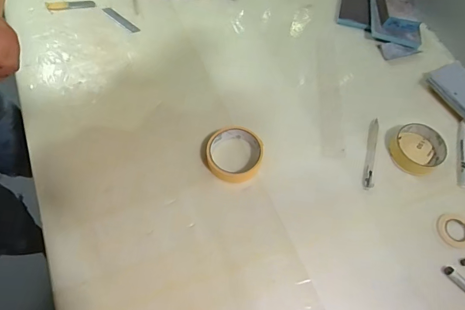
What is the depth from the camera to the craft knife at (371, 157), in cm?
56.3
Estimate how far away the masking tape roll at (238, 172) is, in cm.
54.8
